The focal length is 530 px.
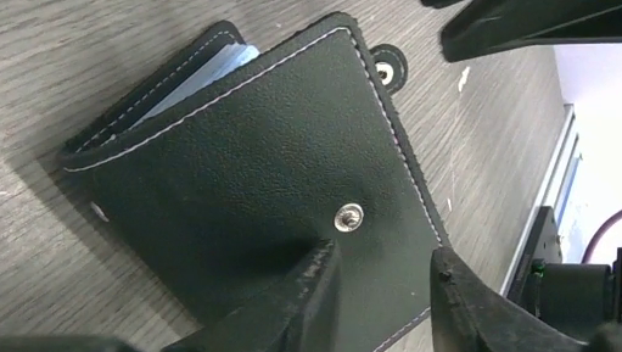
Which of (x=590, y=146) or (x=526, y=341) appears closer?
(x=526, y=341)

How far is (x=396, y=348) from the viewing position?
25.2cm

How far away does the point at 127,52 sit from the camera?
15.3 cm

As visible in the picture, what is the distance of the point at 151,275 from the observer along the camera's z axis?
153 mm

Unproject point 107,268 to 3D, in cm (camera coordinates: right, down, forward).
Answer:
(-5.1, 2.4, 14.4)

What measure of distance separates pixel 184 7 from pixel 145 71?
2.6cm

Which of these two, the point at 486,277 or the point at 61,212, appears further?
the point at 486,277

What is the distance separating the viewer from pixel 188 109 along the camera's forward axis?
0.12 meters

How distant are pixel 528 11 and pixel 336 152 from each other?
68 millimetres

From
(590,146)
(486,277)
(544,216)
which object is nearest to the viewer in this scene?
(486,277)

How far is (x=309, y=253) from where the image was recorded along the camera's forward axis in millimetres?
135

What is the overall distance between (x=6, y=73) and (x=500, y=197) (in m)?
0.34

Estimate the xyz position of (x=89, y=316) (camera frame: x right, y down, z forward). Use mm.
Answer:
(-54, 35, 139)

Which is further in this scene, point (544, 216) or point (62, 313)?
point (544, 216)

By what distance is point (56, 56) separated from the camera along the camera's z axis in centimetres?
13.8

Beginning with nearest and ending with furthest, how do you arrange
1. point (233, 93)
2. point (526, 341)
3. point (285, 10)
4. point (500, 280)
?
point (526, 341) < point (233, 93) < point (285, 10) < point (500, 280)

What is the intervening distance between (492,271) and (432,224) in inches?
9.11

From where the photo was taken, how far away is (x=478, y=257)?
13.53 inches

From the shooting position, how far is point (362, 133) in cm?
14.1

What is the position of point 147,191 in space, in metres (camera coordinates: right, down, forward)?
(-0.037, 0.004, 0.130)

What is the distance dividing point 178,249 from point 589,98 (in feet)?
2.00

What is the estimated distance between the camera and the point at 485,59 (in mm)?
379

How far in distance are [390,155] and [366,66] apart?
0.086ft
